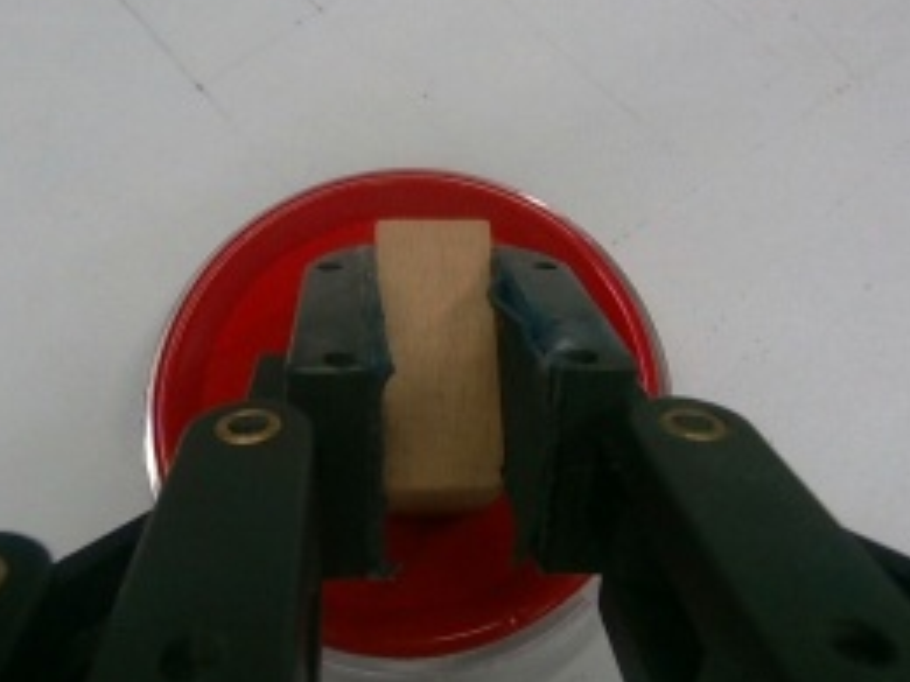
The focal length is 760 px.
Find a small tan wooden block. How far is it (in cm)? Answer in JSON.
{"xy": [439, 400], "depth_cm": 10.1}
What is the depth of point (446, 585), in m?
0.107
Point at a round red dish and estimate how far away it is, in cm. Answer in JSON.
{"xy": [460, 599], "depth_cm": 10.6}
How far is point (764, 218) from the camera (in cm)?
13.7
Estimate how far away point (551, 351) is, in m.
0.084
